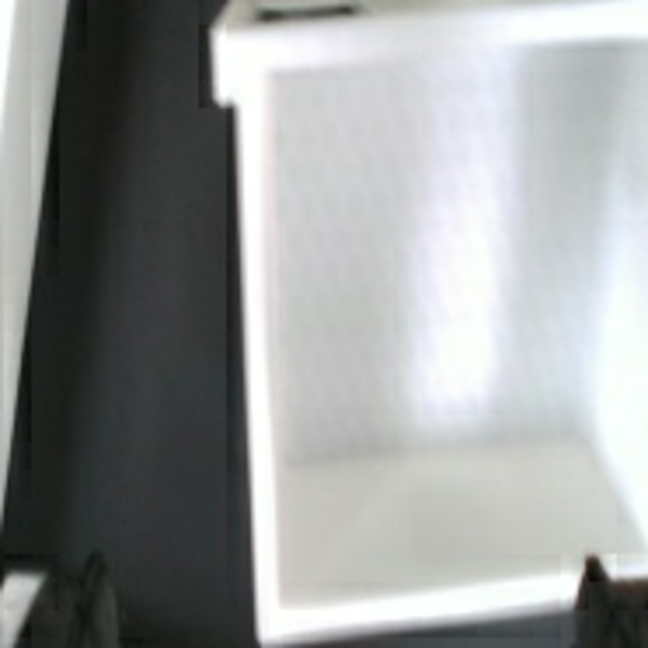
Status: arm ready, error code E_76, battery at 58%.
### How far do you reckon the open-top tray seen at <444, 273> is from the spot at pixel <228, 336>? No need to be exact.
Around 60mm.

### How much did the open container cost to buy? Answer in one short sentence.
I can't tell its price from the photo.

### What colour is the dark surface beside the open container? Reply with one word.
Black

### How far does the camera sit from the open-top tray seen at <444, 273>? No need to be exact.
Somewhere near 151mm.

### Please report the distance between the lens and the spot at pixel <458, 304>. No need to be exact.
I'd say 153mm.

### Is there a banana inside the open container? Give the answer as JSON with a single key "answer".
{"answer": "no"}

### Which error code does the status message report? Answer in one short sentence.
The error code is E_76.

